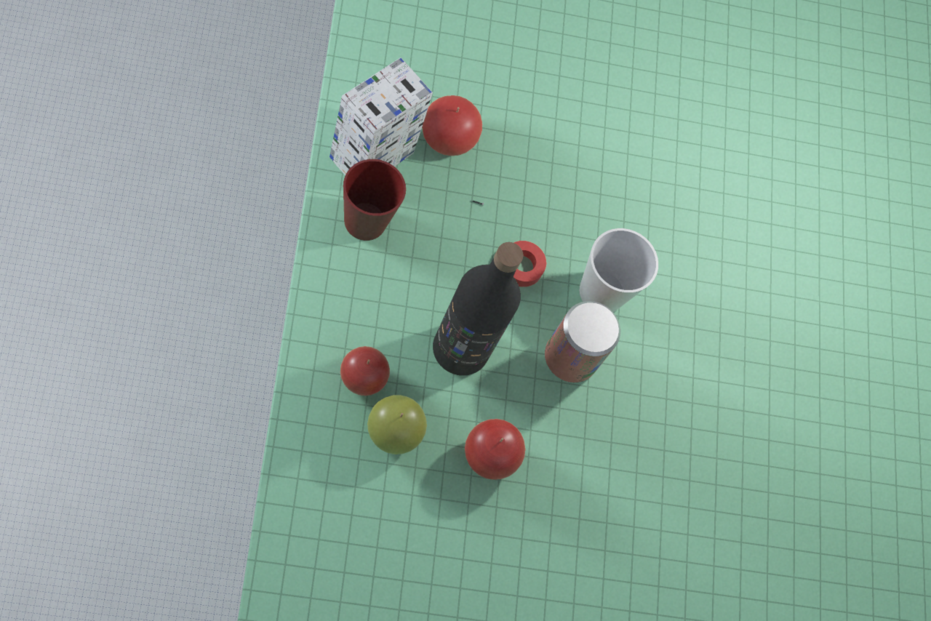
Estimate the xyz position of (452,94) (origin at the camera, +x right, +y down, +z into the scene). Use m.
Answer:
(-0.019, -0.303, 2.003)

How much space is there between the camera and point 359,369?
176.5cm

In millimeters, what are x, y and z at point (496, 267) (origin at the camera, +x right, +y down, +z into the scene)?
(35, -49, 1600)

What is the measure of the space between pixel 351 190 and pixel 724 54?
63.1cm

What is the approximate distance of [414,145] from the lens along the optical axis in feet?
6.330

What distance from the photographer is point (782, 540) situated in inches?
72.57

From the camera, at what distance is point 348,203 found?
1.804m

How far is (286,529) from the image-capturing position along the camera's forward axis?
1730mm

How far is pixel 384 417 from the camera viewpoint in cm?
174.0

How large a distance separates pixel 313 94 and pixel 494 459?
4.847ft

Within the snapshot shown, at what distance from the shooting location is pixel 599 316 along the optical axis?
179.2 cm

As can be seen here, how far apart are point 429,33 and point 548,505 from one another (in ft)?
2.292

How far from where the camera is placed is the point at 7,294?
274.0cm

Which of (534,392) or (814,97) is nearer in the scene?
(534,392)

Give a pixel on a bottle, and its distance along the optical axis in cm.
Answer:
(479, 313), 166.9 cm

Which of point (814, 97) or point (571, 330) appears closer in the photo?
point (571, 330)

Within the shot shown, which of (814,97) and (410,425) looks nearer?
(410,425)

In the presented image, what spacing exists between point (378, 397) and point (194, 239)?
1.153 metres
